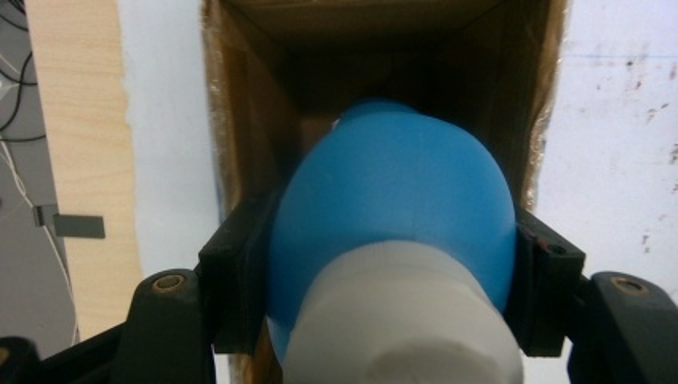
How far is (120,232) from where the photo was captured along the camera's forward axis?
312 millimetres

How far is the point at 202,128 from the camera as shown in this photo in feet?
0.899

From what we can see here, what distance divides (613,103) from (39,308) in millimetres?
1490

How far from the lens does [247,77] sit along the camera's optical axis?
0.124 metres

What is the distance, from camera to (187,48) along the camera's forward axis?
0.856ft

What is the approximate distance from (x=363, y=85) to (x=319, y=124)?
0.044 meters

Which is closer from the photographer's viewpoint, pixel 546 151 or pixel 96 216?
pixel 546 151

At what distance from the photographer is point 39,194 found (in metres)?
1.014

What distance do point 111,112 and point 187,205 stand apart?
9.9 cm

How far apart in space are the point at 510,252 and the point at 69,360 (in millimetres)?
89

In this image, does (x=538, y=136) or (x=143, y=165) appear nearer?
(x=538, y=136)

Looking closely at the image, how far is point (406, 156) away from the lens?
0.242 ft

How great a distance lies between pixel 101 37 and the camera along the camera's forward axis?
272mm

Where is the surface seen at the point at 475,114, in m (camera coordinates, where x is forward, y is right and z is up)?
(0.144, 0.057, 0.033)

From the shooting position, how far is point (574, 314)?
0.230 ft

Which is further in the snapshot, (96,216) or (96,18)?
(96,216)

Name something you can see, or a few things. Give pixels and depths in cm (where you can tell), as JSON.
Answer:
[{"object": "blue bottle", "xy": [392, 208], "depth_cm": 6.9}, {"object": "white cap", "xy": [403, 320]}]

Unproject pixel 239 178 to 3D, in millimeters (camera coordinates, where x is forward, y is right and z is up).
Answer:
(103, -30, 4)
